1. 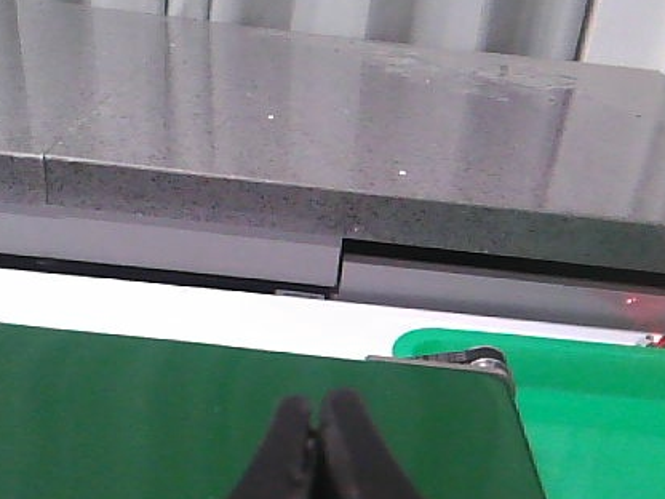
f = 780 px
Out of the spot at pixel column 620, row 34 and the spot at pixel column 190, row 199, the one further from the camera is the spot at pixel column 620, row 34.
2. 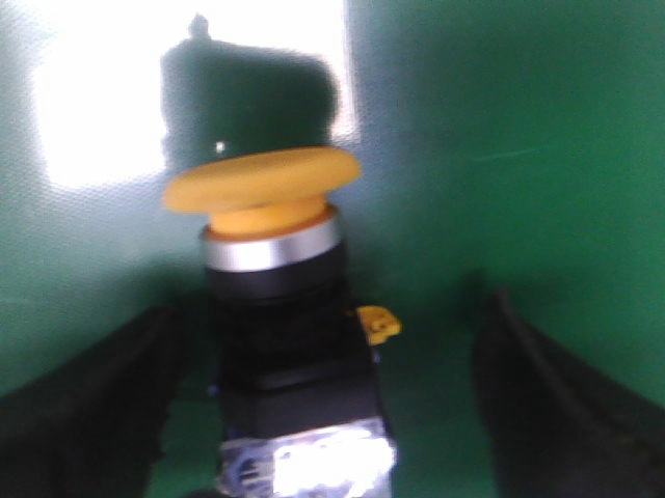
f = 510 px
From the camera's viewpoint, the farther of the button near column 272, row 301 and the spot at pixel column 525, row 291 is the spot at pixel column 525, row 291.
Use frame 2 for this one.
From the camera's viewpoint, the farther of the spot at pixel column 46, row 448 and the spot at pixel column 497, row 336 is the spot at pixel column 497, row 336.
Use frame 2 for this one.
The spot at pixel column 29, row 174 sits 10.8 cm from the camera.
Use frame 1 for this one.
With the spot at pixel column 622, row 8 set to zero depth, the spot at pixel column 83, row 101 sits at -37.2 cm.
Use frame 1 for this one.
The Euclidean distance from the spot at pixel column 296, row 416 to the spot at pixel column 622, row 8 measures 110.3 cm.
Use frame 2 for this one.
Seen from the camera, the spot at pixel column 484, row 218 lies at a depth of 12.0 cm.
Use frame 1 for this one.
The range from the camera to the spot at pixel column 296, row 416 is 10.3 cm.
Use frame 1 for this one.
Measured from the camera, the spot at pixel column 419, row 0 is 112.2 cm away.
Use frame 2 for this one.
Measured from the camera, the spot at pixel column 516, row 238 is 12.2 cm away.
